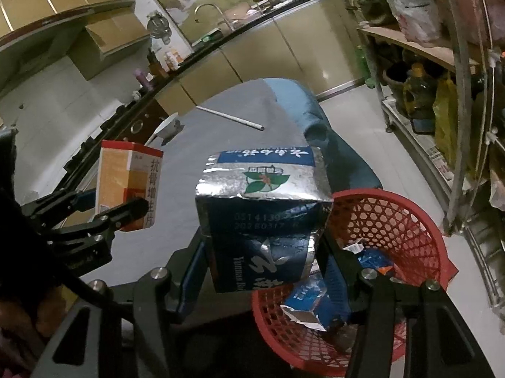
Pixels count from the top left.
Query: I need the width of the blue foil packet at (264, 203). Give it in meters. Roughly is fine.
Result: 0.05 meters
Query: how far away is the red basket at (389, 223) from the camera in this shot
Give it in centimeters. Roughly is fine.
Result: 29 centimeters
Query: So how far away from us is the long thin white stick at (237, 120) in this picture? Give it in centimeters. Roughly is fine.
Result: 56 centimeters
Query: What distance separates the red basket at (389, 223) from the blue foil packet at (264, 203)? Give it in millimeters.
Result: 283 millimeters
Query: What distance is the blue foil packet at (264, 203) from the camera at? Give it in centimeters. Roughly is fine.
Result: 8 centimeters
